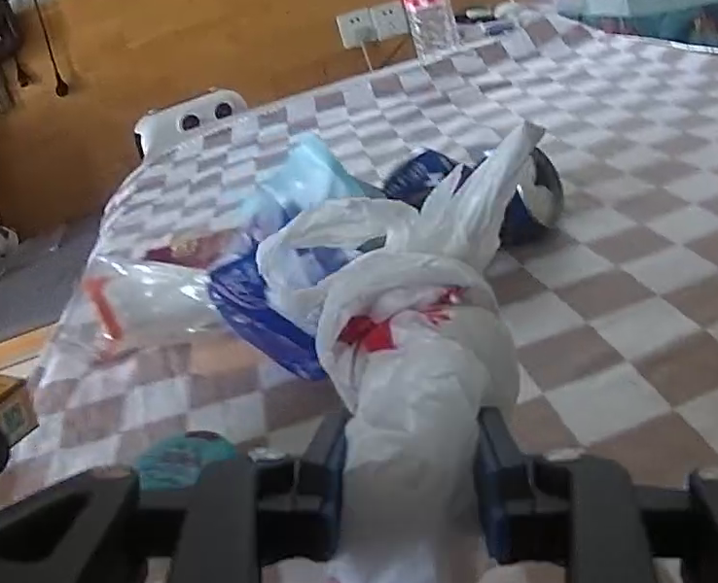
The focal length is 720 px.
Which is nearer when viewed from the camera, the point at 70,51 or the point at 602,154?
the point at 602,154

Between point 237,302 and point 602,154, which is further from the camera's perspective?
point 602,154

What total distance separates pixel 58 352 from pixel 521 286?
12.07 inches

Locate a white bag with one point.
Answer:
(412, 350)

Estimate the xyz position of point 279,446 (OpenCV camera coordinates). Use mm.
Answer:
(-34, 66, 302)

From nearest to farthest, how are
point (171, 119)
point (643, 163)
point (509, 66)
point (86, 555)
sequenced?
point (86, 555), point (643, 163), point (509, 66), point (171, 119)

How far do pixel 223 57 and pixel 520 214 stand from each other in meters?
1.440

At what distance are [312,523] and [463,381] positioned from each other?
0.151ft

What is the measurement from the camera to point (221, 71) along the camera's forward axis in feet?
5.523

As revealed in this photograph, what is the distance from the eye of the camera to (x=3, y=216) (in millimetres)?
1685

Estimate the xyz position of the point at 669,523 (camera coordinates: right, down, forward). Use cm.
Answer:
(3.9, 3.1, 8.4)

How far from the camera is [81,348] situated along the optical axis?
0.458 m

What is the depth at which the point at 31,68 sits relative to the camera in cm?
157.7

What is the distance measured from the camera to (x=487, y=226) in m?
0.188

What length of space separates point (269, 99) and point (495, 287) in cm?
145.6

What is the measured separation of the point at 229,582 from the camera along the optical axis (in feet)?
0.224

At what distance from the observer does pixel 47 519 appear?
0.083m

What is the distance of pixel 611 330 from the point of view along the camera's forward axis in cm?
30.8
